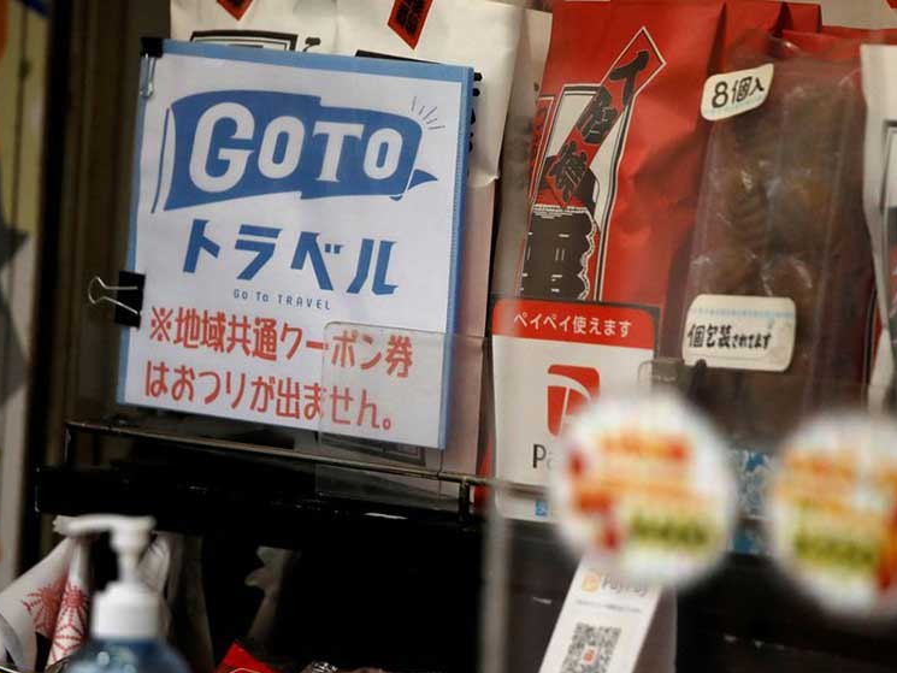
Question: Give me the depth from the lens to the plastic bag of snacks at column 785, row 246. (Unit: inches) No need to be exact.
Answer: 51 in

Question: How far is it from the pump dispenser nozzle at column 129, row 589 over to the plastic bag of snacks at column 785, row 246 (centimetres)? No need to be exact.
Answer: 47 cm

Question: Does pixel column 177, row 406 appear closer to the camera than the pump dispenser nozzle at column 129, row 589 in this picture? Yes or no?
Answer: no

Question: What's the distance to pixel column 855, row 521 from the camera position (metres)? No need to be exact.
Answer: 1.18 m

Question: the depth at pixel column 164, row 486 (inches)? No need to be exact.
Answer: 59 in

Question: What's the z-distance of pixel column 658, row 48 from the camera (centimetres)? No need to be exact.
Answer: 141 cm

